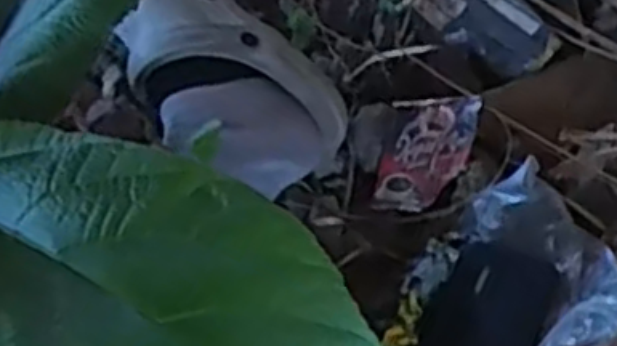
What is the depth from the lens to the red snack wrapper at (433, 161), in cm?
81.9
